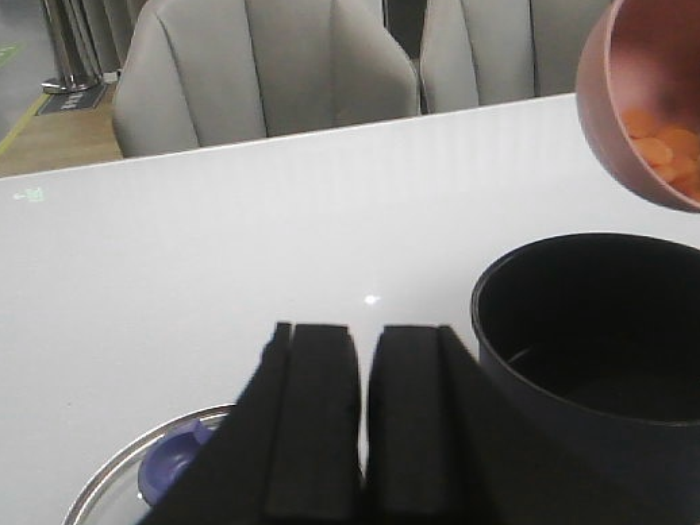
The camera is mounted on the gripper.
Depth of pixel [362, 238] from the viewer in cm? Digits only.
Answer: 64.1
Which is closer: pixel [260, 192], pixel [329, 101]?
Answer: pixel [260, 192]
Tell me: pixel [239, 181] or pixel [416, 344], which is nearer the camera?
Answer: pixel [416, 344]
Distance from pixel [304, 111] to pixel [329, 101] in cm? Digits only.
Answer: 4.7
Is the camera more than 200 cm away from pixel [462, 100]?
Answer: no
